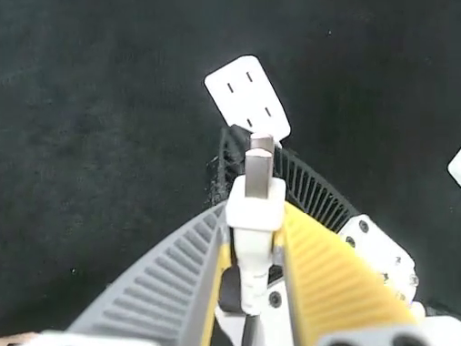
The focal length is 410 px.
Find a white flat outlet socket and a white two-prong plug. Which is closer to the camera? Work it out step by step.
White flat outlet socket: at (247, 97), depth ≈ 24.2 cm
White two-prong plug: at (257, 196), depth ≈ 12.0 cm
Compare the depths: 12.0 < 24.2
Answer: white two-prong plug
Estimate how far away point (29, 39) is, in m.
0.211
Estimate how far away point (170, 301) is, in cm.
8.7
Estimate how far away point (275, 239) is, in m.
0.118
